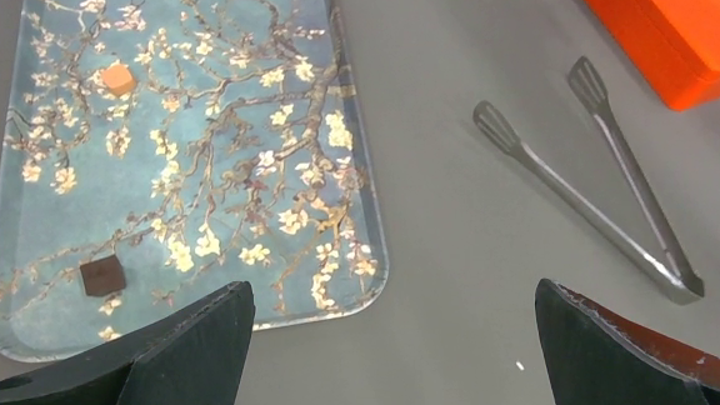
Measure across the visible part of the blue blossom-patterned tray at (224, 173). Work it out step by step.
Physical size ≈ 31.4 cm
Opposite edges: (2, 158), (357, 107)
Apparent size = sqrt((357 - 2)^2 + (158 - 107)^2) = 359 px
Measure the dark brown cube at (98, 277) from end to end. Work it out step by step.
Physical size ≈ 2.8 cm
Opposite edges: (84, 282), (122, 271)
Apparent size = sqrt((122 - 84)^2 + (282 - 271)^2) = 40 px
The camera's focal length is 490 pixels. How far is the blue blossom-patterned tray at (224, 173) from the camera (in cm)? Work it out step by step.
Distance from the camera = focal length * physical size / apparent size = 490 * 31.4 / 359 = 42.9 cm
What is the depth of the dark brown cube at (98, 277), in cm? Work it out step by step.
Distance from the camera = focal length * physical size / apparent size = 490 * 2.8 / 40 = 34.3 cm
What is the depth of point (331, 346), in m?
0.394
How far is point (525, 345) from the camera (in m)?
0.416
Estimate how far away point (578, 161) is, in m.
0.503
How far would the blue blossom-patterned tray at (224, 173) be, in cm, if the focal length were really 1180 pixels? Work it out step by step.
Distance from the camera = focal length * physical size / apparent size = 1180 * 31.4 / 359 = 103.2 cm
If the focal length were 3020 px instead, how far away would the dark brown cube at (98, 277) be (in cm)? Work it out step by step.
Distance from the camera = focal length * physical size / apparent size = 3020 * 2.8 / 40 = 211.4 cm
